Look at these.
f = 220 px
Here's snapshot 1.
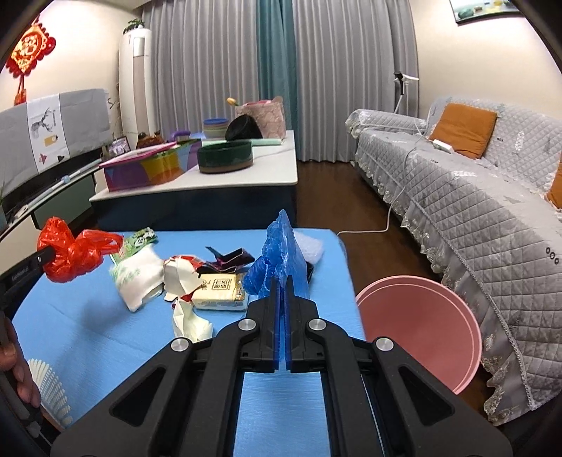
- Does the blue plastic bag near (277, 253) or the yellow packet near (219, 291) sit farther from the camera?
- The yellow packet
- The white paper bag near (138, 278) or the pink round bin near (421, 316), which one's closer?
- The white paper bag
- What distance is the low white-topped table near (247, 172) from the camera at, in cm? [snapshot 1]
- About 48.0 cm
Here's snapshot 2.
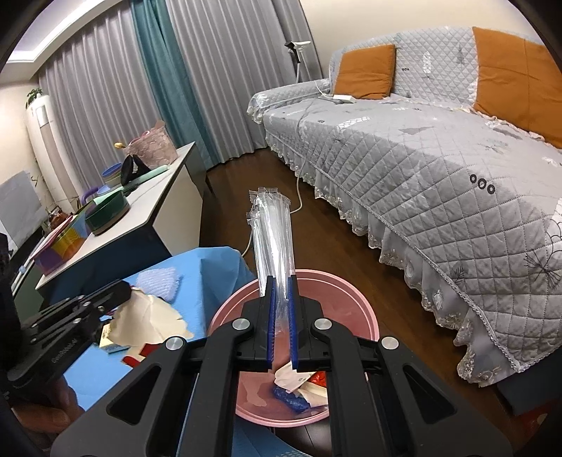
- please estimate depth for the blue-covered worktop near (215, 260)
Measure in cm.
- About 45.1 cm
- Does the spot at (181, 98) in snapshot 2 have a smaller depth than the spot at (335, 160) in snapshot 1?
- Yes
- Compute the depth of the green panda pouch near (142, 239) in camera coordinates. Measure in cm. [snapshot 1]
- About 41.3 cm
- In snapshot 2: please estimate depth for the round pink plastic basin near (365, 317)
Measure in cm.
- About 27.2 cm
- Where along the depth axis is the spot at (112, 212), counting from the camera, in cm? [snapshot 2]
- About 43.2 cm
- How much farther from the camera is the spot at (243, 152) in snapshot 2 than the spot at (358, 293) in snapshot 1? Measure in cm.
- 147.3 cm
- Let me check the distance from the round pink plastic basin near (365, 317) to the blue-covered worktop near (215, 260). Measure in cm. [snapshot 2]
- About 32.4 cm
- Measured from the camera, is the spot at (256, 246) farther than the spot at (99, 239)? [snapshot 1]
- Yes
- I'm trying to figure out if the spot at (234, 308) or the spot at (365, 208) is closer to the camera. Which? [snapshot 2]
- The spot at (234, 308)
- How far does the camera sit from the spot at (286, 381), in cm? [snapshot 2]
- About 38.3 cm
